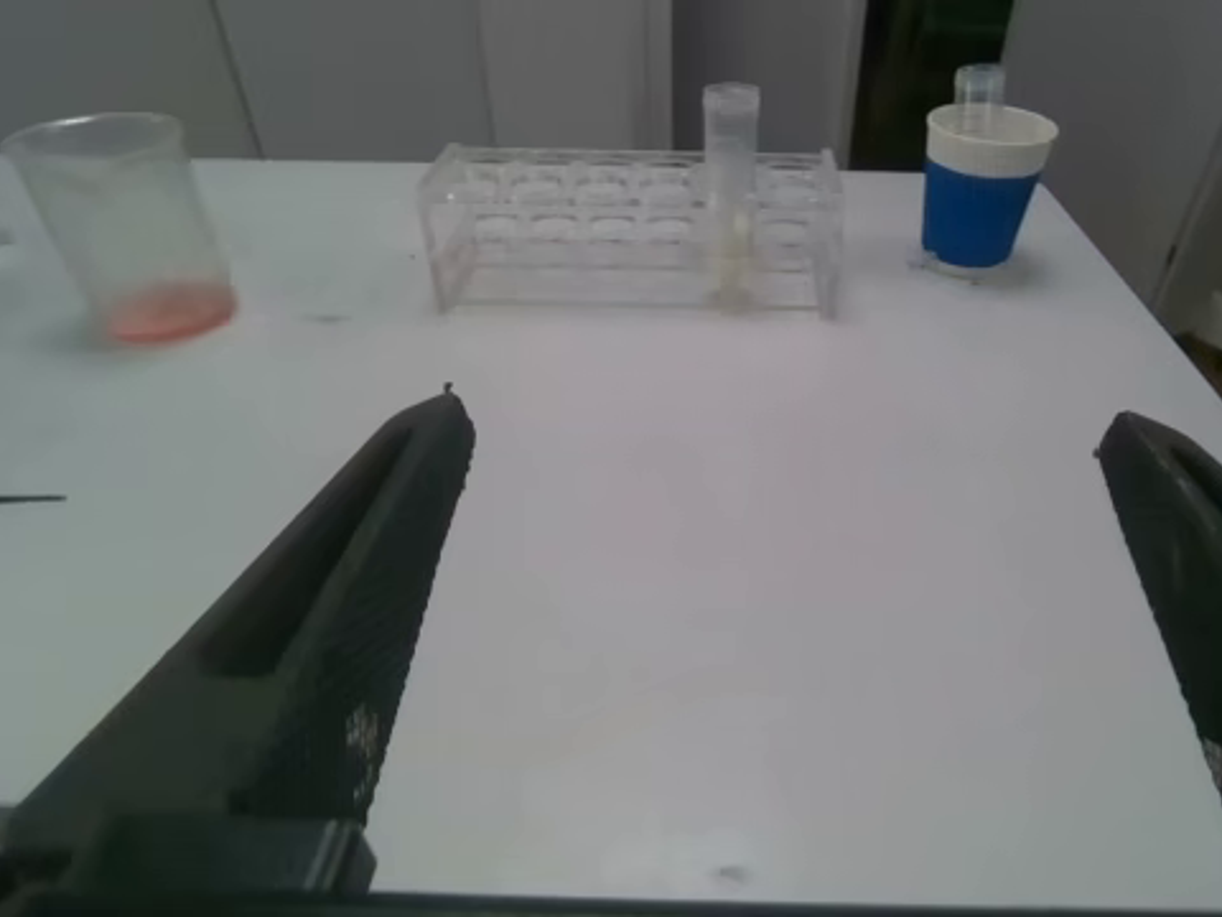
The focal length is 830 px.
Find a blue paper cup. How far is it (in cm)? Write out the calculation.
Position in the image: (986, 141)
Edges: (986, 267), (993, 107)
Size in the image = sqrt((993 - 986)^2 + (267 - 107)^2) = 160 px
True size: about 9.9 cm
Distance from the camera = focal length * true size / size in the image = 830 * 9.9 / 160 = 51.4 cm
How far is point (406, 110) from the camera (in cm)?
135.6
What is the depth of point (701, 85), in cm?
128.0
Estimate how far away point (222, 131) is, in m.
1.362
